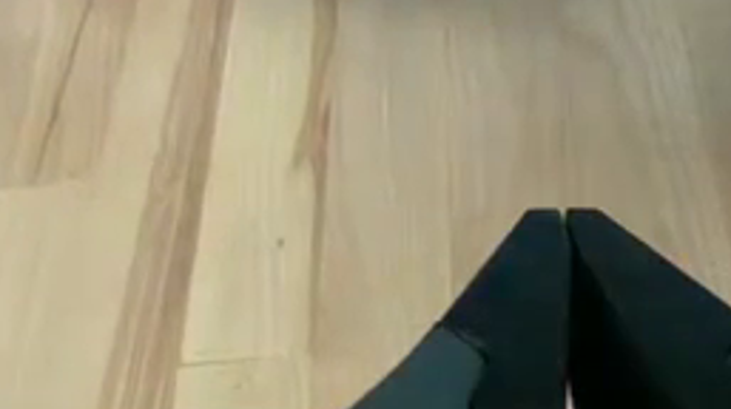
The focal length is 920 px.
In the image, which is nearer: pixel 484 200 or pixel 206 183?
pixel 484 200

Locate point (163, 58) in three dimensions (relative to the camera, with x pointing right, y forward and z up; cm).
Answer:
(-8.4, 39.8, 6.3)

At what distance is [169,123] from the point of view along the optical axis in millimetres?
379

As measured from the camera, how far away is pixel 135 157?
0.375m

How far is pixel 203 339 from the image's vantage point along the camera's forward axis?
1.079ft

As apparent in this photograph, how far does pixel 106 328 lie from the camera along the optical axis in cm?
34.1

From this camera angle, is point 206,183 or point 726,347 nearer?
point 726,347

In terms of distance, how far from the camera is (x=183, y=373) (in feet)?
1.067

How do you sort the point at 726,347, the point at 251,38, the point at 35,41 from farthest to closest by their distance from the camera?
the point at 35,41
the point at 251,38
the point at 726,347

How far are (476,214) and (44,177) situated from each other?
17.4 centimetres

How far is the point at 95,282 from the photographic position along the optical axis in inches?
13.81

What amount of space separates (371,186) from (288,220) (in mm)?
32

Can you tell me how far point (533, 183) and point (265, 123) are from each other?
0.109m

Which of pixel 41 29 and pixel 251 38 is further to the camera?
pixel 41 29

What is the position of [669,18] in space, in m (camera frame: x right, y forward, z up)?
(0.118, 0.344, 0.072)

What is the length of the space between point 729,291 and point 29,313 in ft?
0.796

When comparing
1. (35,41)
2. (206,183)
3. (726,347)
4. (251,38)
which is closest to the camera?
(726,347)

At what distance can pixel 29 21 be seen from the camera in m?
0.428

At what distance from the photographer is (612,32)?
347 mm

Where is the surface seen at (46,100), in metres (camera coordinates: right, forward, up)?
(-0.132, 0.402, 0.045)

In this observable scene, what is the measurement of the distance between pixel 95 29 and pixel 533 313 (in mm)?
375

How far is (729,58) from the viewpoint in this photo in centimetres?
32.9

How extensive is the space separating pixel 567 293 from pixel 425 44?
0.295 metres
